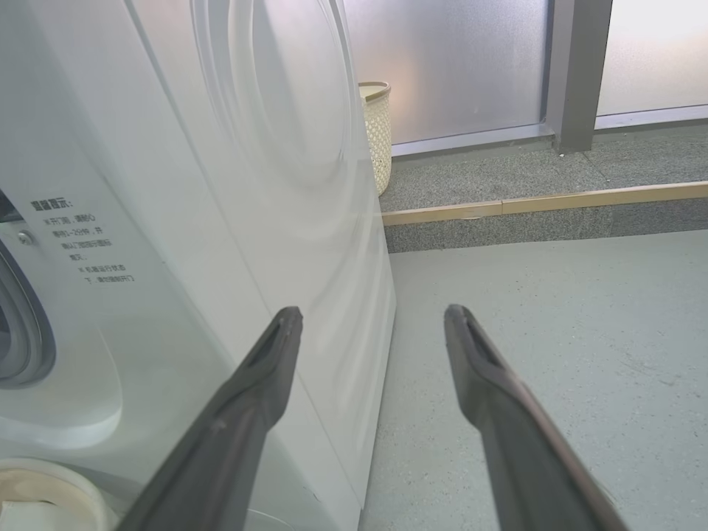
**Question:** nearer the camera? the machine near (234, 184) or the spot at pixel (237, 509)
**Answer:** spot at pixel (237, 509)

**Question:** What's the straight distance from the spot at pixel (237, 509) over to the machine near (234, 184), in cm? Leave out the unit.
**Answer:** 19.8

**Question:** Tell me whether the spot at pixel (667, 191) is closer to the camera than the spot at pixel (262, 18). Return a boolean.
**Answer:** false

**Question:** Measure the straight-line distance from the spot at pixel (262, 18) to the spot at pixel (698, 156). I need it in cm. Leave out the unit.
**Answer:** 104.8

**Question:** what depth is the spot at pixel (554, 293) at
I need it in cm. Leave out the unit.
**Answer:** 73.6

